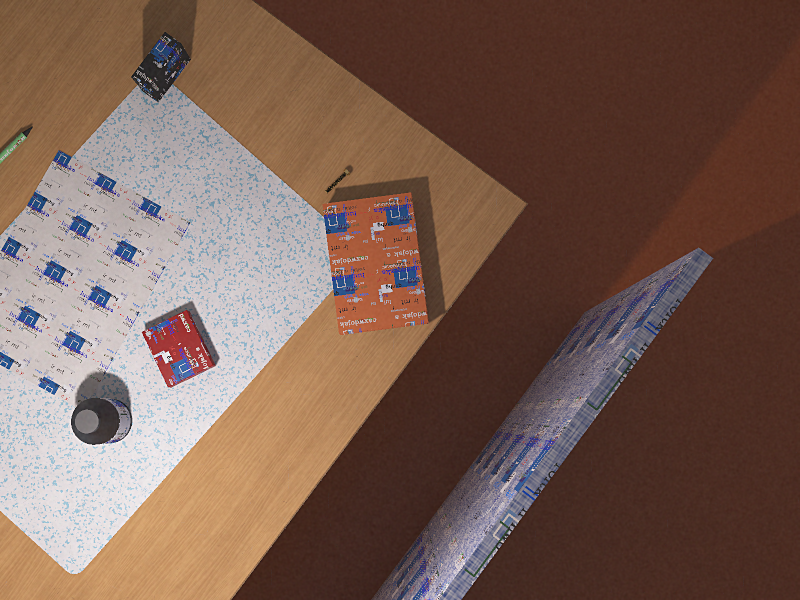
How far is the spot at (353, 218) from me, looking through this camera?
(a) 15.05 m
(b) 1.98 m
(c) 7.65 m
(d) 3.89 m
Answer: b
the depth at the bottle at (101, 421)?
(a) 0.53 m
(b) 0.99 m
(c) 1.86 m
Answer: c
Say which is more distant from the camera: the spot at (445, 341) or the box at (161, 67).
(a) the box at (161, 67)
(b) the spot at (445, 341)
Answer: b
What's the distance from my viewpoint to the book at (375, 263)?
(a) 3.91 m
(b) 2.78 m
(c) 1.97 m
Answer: c
